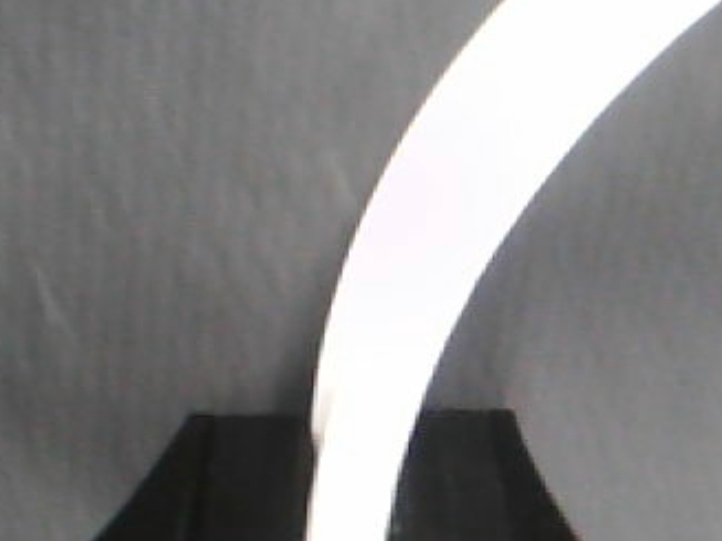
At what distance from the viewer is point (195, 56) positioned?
101 millimetres

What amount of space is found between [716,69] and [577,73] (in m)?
0.014

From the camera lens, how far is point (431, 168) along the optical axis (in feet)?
0.347

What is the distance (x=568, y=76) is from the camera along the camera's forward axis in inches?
4.07

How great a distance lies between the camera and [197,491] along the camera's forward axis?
0.319 ft

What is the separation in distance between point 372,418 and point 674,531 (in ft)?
0.139

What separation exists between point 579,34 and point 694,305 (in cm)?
3.2

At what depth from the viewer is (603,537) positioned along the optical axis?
0.412ft

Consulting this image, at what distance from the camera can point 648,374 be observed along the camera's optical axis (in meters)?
0.118

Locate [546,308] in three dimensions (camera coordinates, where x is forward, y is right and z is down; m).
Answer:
(0.114, 0.019, 0.004)

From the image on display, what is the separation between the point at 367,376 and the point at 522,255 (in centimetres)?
2.0

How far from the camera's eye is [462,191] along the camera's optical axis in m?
0.106

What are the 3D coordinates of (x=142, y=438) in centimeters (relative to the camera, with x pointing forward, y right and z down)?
(11.5, -2.3, 1.7)

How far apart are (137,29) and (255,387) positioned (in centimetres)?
3.9

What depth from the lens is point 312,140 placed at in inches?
4.12

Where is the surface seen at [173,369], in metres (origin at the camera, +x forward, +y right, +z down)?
(0.113, -0.019, 0.010)

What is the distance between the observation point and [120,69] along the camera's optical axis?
10.1 cm
